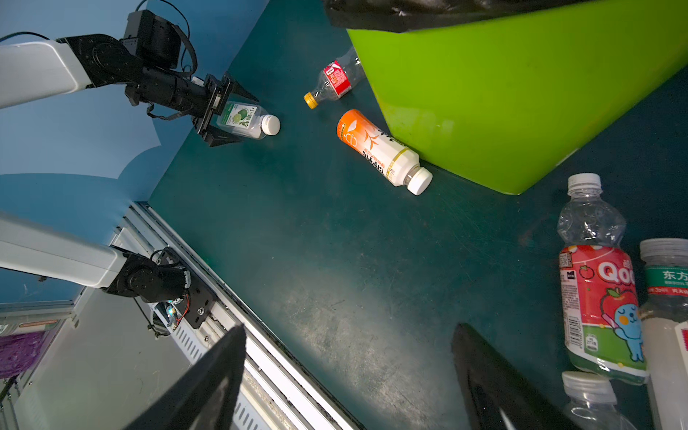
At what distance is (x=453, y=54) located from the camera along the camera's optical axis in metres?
0.18

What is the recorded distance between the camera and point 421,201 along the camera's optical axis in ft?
1.34

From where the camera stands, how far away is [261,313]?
1.533 ft

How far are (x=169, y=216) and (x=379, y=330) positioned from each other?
57.5 centimetres

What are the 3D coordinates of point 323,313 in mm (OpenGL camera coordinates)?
(-35, -154, -425)

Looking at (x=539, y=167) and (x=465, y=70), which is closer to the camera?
(x=465, y=70)

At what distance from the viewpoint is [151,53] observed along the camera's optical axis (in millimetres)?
376

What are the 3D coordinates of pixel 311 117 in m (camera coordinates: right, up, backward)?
(-0.073, 0.205, -0.533)

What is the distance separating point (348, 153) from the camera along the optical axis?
478 mm

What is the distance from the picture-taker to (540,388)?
0.31 m

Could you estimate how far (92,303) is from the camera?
2.097 feet

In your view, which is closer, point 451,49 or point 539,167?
point 451,49

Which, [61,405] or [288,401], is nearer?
[288,401]

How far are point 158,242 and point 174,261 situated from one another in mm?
101

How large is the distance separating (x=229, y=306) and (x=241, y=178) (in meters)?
0.26

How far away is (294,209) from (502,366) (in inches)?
17.60

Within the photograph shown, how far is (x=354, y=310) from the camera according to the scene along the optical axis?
40.7 centimetres

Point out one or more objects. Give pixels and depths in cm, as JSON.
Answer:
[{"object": "Qoo bottle", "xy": [601, 306], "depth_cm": 26.0}]
